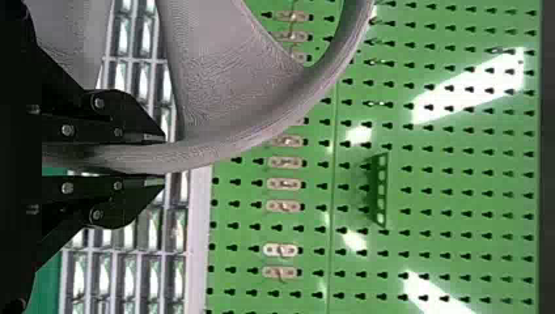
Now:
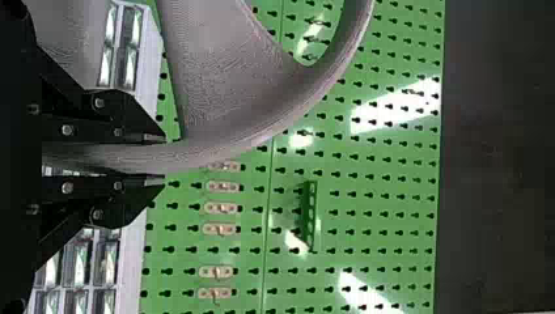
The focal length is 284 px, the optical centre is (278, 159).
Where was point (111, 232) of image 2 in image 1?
[179, 200]
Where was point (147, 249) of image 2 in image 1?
[212, 224]
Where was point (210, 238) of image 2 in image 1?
[273, 215]
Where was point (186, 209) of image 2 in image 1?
[249, 186]
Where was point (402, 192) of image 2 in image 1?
[490, 169]
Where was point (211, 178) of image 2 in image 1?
[273, 153]
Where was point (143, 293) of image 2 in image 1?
[210, 268]
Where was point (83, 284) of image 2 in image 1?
[156, 249]
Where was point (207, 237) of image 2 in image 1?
[270, 214]
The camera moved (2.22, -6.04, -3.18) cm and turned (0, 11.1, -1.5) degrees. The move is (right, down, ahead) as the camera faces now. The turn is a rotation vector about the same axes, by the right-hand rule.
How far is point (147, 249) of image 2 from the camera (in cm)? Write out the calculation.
Match in image 1: (212, 224)
Lens distortion: small
Without the rotation = (212, 224) rotated by (0, -11.1, 1.5) degrees = (149, 226)
Parallax in y = 226 - 249 = -23 px
Pixels from centre = 226 - 159 = 67 px
Depth = (focal length * move down - pixels from centre * move ahead) / parallax = (284 * (-6.04) - 67 * (-3.18)) / (-23) = (-1715.36 - (-213.06)) / (-23) = -1502.3 / (-23) = 65.3 cm
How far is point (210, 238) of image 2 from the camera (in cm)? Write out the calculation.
Match in image 1: (273, 215)
Lens distortion: small
Without the rotation = (273, 215) rotated by (0, -11.1, 1.5) degrees = (216, 215)
Parallax in y = 215 - 238 = -23 px
Pixels from centre = 215 - 159 = 56 px
Depth = (focal length * move down - pixels from centre * move ahead) / parallax = (284 * (-6.04) - 56 * (-3.18)) / (-23) = (-1715.36 - (-178.08)) / (-23) = -1537.28 / (-23) = 66.8 cm
